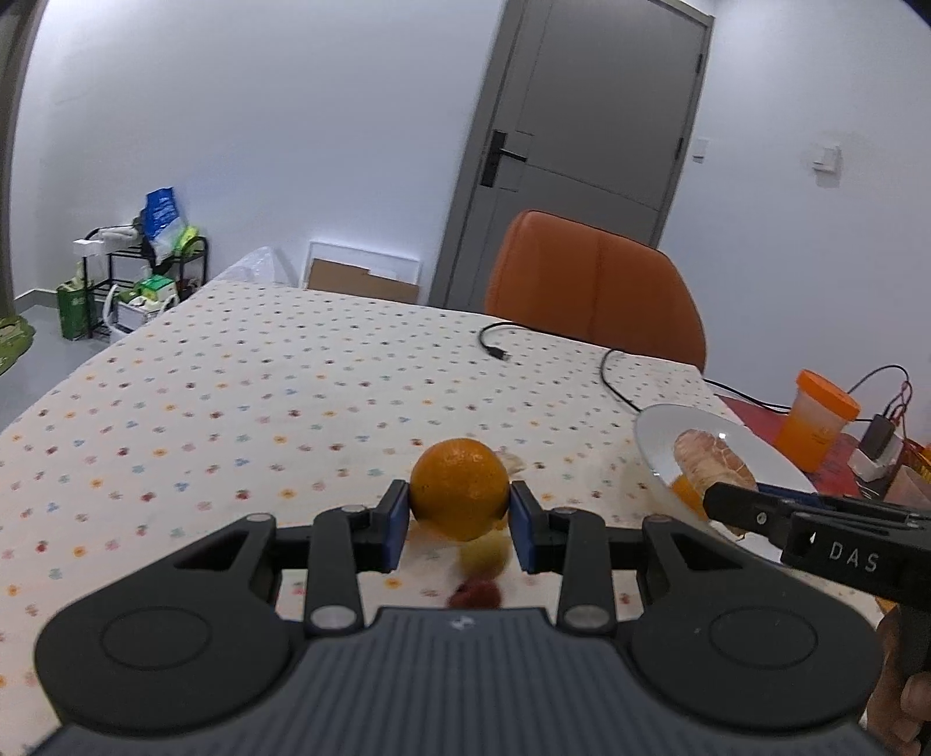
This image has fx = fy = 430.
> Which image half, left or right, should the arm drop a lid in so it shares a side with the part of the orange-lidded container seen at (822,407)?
Right.
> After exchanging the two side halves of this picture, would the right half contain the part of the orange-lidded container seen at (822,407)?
No.
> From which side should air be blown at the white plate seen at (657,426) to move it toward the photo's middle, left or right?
Right.
